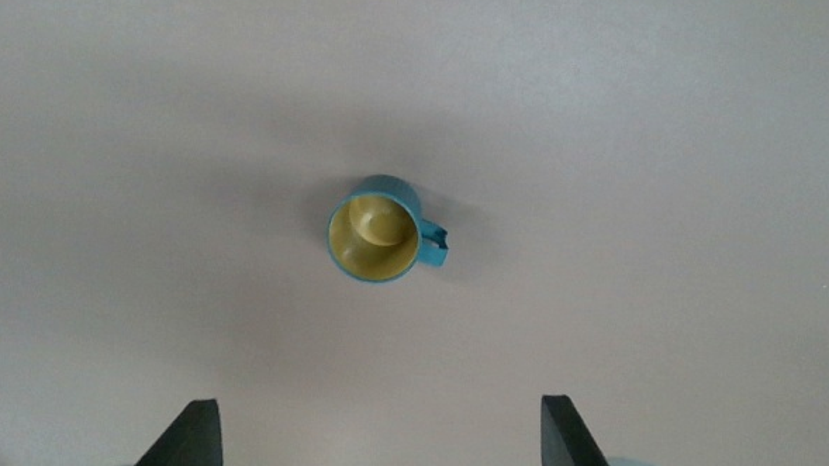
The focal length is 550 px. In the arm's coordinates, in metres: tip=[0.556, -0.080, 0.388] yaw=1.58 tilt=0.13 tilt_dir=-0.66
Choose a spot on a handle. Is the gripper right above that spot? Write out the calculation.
Handle: at (434, 248)
Spot straight below the gripper: (434, 184)
Error right in the image ≈ 0.003 m
Error up in the image ≈ -0.047 m
Image right, in the arm's axes = (cos(yaw), sin(yaw)) = (cos(1.58), sin(1.58)) = (-0.009, 1.000)
Image up, in the arm's axes = (-sin(yaw), cos(yaw)) = (-1.000, -0.009)
Move = error right × image right + error up × image up = 0.003 × (-0.009, 1.000) + (-0.047) × (-1.000, -0.009) = (0.047, 0.003) m
Goal = tip + move = (0.556, -0.080) + (0.047, 0.003) = (0.603, -0.077) m
Distance to move = √(0.047² + 0.003²) = 0.047 m
Lined up (within 0.02 m)? 0.047 ≥ 0.02, so no
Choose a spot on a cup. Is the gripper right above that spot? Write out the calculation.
Cup: at (377, 235)
Spot straight below the gripper: (434, 184)
Error right in the image ≈ -0.056 m
Error up in the image ≈ -0.051 m
Image right, in the arm's axes = (cos(yaw), sin(yaw)) = (cos(1.58), sin(1.58)) = (-0.009, 1.000)
Image up, in the arm's axes = (-sin(yaw), cos(yaw)) = (-1.000, -0.009)
Move = error right × image right + error up × image up = -0.056 × (-0.009, 1.000) + (-0.051) × (-1.000, -0.009) = (0.052, -0.056) m
Goal = tip + move = (0.556, -0.080) + (0.052, -0.056) = (0.608, -0.136) m
Distance to move = √(0.052² + (-0.056)²) = 0.076 m
Lined up (within 0.02 m)? 0.076 ≥ 0.02, so no
